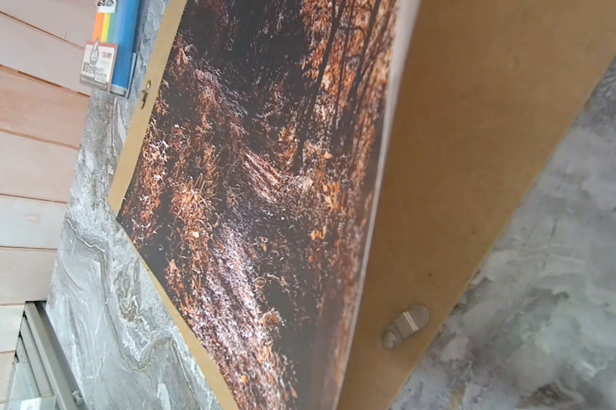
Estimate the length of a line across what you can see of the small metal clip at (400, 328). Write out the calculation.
True size: about 2.2 cm
Edges: (382, 341), (428, 310)
Size in pixels = sqrt((428 - 382)^2 + (341 - 310)^2) = 55 px
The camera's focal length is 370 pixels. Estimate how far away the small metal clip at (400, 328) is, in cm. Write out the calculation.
Depth = focal length * true size / size in pixels = 370 * 2.2 / 55 = 14.8 cm
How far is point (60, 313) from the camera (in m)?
0.410
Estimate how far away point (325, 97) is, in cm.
15.5
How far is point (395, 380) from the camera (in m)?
0.142
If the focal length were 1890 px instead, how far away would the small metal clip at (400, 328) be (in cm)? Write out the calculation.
Depth = focal length * true size / size in pixels = 1890 * 2.2 / 55 = 75.6 cm
